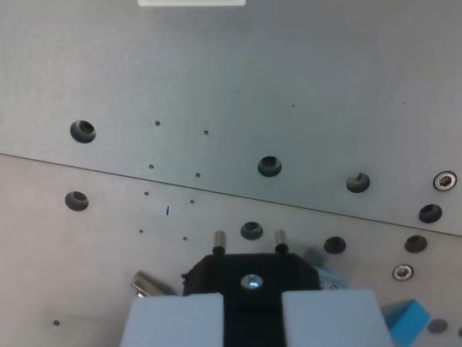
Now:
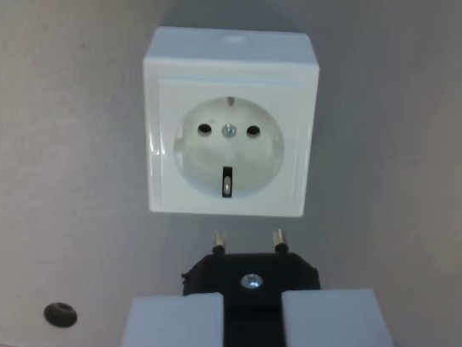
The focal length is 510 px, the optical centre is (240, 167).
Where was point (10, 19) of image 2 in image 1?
out of view
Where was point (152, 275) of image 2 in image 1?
[149, 93]
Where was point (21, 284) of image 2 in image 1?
[52, 105]
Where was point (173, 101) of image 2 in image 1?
out of view
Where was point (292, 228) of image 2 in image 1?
[250, 46]
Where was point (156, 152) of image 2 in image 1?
out of view
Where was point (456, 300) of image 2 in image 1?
[380, 103]
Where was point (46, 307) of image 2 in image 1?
[72, 125]
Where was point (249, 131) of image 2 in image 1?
out of view
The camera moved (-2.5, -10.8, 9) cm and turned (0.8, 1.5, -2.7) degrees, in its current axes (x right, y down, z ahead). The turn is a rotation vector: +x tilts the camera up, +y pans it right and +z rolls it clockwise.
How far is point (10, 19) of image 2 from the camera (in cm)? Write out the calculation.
In image 1: out of view, so can't triangulate
Estimated depth ≈ 21.2 cm
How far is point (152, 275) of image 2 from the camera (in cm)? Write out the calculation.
In image 1: (149, 93)
Lens distortion: small
Without the rotation = (149, 93) rotated by (-0.8, -1.5, 2.7) degrees = (139, 95)
Shift in y = 95 - 275 = -180 px
Pixels from centre = 95 - 167 = -72 px
Depth = (focal length * move down - pixels from centre * move ahead) / shift = (510 * (-10.8) - (-72) * 9) / (-180) = (-5508 - (-648)) / (-180) = -4860 / (-180) = 27.0 cm
